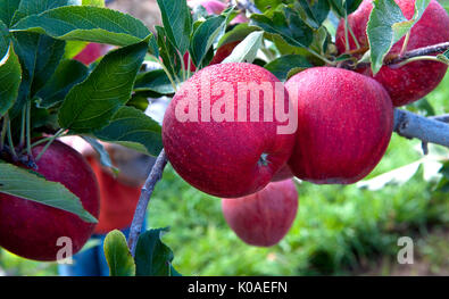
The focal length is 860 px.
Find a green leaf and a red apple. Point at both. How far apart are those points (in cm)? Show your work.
Green leaf: pixel (86, 25), depth ≈ 52.9 cm
Red apple: pixel (226, 131), depth ≈ 49.6 cm
Gap in the image plane ≈ 10.8 cm
Depth gap = 52.9 - 49.6 = 3.3 cm
Straight-line distance = √(gap in the image plane² + depth gap²) = √(10.8² + 3.3²) = 11.3 cm
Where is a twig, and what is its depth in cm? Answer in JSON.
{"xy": [146, 200], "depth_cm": 50.7}
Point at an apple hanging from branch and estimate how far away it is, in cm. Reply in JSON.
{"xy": [263, 214], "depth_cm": 79.8}
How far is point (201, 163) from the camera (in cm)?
50.2
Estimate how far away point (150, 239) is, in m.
0.530
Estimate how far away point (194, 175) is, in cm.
51.1
